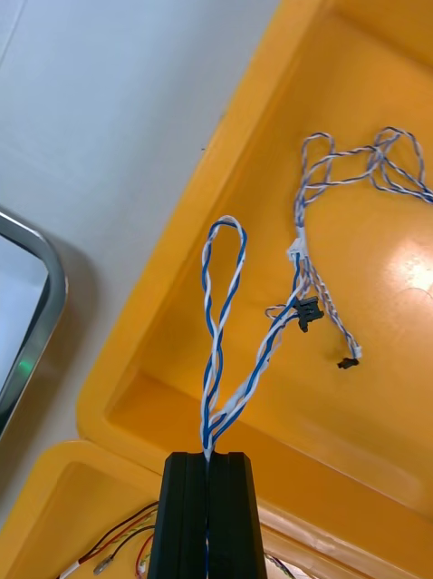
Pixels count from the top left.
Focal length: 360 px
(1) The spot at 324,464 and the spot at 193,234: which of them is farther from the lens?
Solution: the spot at 324,464
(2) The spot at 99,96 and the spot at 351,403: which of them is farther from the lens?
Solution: the spot at 351,403
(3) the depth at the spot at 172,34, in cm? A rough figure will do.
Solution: 22 cm
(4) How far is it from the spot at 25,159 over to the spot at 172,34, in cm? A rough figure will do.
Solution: 12 cm
